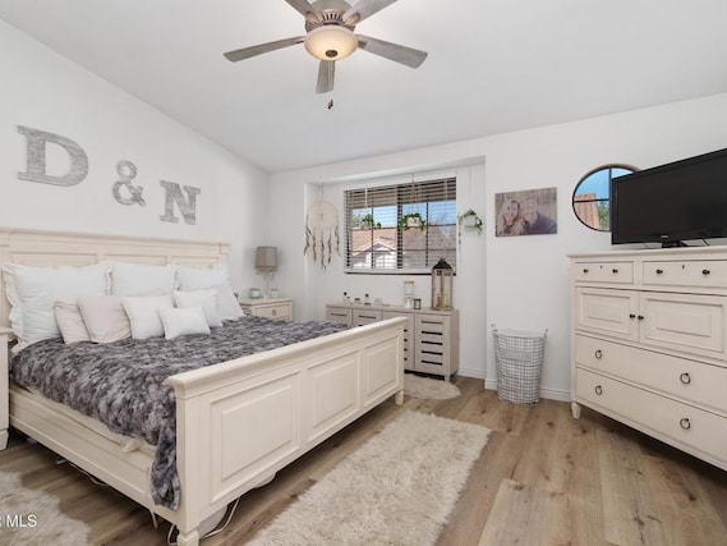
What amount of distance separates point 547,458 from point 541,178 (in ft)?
7.52

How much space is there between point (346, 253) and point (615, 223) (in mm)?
2906

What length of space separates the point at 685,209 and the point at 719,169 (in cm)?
27

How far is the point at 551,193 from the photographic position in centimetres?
334

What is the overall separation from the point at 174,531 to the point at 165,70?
328 cm

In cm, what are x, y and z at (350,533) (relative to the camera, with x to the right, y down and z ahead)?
(-6, 112, 161)

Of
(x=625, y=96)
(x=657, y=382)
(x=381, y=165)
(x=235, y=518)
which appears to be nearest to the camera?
(x=235, y=518)

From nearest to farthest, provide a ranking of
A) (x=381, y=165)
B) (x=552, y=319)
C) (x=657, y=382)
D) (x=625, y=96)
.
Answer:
(x=657, y=382)
(x=625, y=96)
(x=552, y=319)
(x=381, y=165)

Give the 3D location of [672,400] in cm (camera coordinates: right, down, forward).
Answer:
(175, 72, 218)

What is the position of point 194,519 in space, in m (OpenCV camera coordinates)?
(-0.67, 0.97, 1.46)

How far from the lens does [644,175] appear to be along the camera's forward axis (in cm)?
261

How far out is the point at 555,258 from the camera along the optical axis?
334cm

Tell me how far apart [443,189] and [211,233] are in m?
2.69

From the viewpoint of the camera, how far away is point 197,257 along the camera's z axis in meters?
3.97

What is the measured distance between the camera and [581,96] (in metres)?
2.91

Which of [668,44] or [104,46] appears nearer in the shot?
[668,44]

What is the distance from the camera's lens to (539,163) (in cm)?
339

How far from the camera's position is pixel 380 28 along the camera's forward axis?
2.46 m

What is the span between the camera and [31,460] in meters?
2.20

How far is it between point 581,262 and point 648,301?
1.79ft

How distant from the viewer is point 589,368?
9.03 feet

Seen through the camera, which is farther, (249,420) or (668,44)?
(668,44)

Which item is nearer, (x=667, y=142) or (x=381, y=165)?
(x=667, y=142)
